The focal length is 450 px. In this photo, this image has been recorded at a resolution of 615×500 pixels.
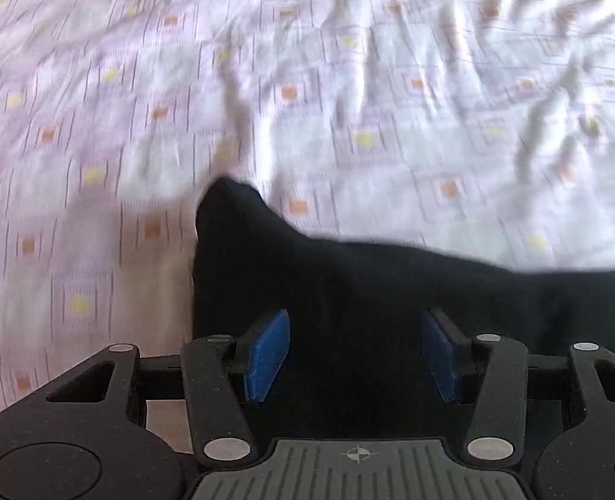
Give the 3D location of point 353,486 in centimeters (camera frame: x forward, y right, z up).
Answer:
(5.6, 0.5, -3.3)

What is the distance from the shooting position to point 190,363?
0.301 feet

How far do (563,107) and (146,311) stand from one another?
29.4 cm

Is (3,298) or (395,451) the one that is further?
(3,298)

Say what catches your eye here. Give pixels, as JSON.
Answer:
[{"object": "black pants", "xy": [421, 288]}]

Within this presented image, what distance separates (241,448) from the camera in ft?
0.212

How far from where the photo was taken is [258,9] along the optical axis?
293 mm

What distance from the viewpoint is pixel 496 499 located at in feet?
0.161

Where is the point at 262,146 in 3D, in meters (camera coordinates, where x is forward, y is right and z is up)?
(0.247, -0.026, 0.058)

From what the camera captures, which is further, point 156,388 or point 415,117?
point 415,117

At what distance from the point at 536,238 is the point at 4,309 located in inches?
12.06

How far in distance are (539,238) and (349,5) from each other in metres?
0.218

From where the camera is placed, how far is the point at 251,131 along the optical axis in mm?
251

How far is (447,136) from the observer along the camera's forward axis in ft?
0.823

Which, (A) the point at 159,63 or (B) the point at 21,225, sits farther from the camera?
(A) the point at 159,63

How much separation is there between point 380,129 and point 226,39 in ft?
0.424

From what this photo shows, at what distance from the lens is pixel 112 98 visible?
10.30 inches

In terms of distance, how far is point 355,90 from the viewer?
26.3cm
